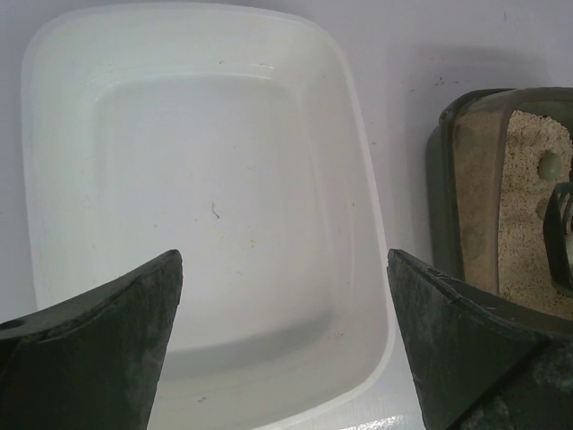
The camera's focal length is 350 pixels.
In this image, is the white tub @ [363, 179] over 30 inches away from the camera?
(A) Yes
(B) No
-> B
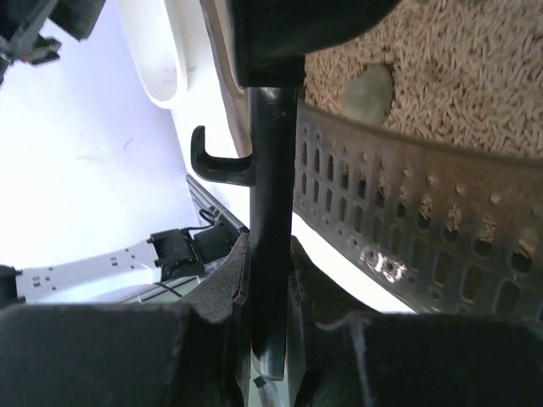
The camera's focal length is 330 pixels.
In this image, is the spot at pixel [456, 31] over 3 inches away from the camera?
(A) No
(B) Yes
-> B
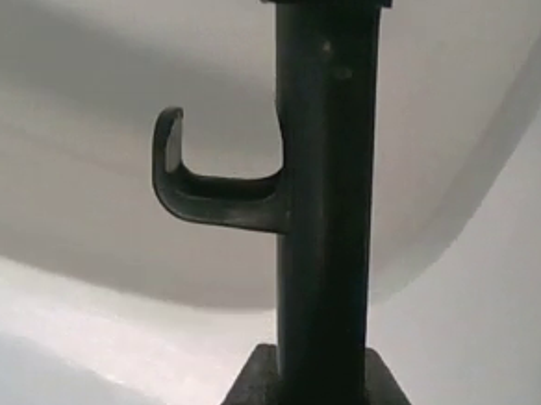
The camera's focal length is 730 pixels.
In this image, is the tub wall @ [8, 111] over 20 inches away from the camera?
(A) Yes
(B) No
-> B
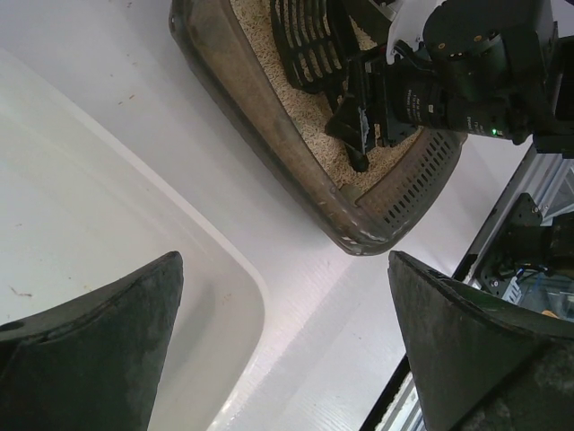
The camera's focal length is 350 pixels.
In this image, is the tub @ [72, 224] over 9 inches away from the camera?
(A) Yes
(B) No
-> A
